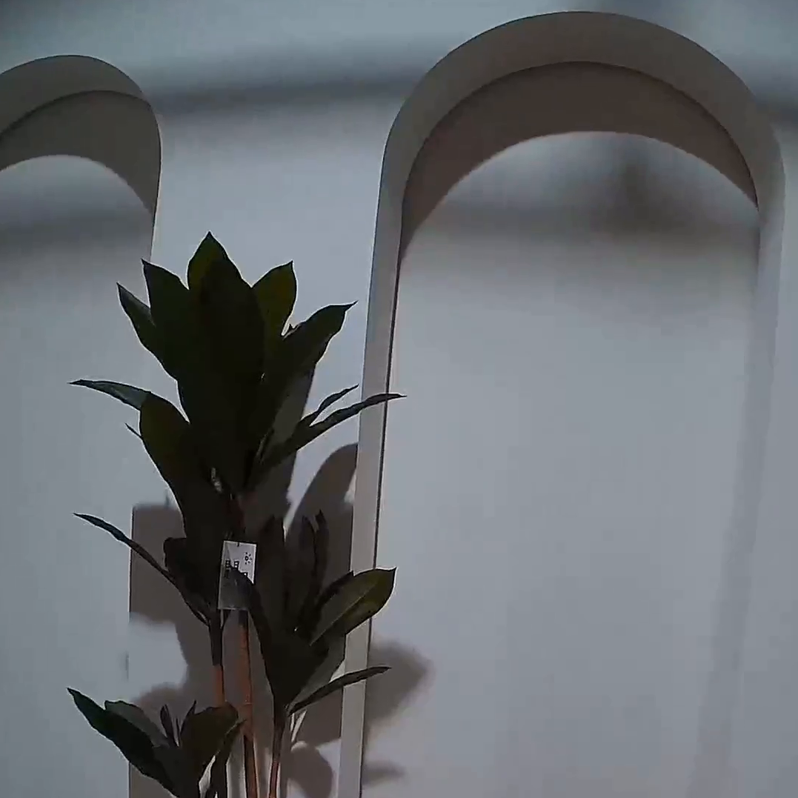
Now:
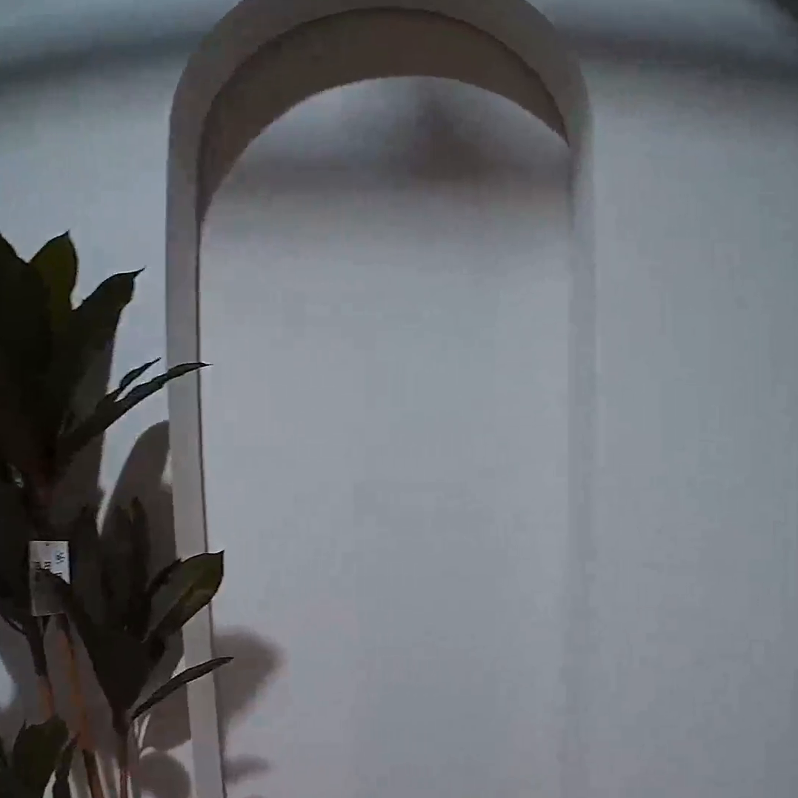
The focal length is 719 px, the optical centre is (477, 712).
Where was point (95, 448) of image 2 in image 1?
[289, 463]
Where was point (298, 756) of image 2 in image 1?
[435, 767]
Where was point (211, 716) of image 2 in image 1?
[358, 720]
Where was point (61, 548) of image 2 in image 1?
[249, 550]
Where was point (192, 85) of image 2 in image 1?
[405, 125]
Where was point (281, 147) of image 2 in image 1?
[485, 191]
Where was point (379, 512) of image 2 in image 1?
[539, 546]
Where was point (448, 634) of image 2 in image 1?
[591, 669]
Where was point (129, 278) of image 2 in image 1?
[340, 311]
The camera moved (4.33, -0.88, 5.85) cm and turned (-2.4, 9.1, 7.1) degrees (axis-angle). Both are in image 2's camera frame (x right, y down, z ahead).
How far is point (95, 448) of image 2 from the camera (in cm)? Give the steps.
Same point in image 1: (289, 463)
Lens distortion: too large to triangulate
Depth by eye ≈ 127.4 cm
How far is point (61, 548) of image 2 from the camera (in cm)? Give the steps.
Same point in image 1: (249, 550)
Lens distortion: too large to triangulate
Depth by eye ≈ 117.7 cm
